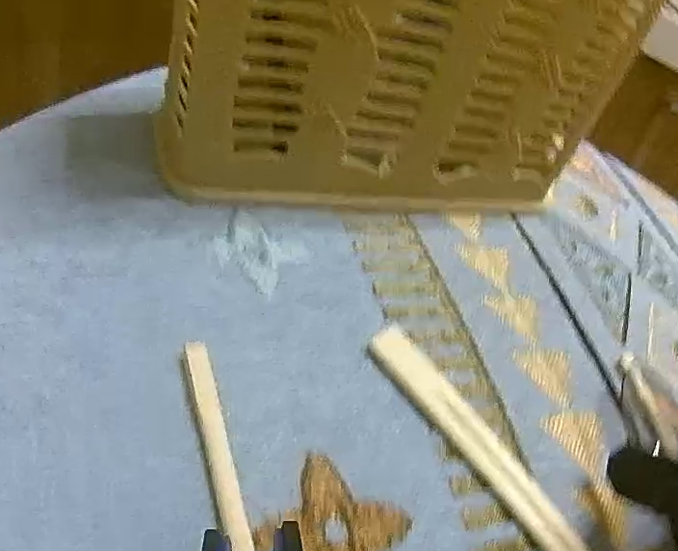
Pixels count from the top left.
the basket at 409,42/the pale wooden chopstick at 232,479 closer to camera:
pale wooden chopstick
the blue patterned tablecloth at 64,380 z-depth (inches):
6
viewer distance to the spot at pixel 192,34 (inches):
7
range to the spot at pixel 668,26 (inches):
19
